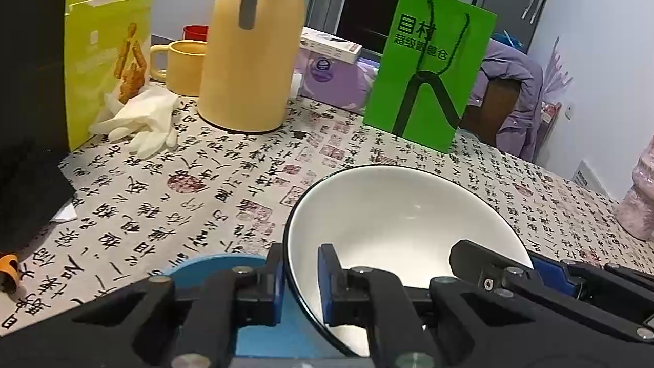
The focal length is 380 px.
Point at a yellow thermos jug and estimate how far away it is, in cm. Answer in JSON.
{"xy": [252, 32], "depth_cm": 50.6}
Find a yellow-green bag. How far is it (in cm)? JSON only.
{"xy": [109, 58], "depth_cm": 46.5}
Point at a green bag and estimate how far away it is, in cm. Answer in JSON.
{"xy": [432, 73], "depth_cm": 65.3}
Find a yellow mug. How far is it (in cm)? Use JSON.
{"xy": [178, 65], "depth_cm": 63.8}
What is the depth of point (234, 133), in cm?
57.8
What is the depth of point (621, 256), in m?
0.52
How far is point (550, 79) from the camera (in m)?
2.15
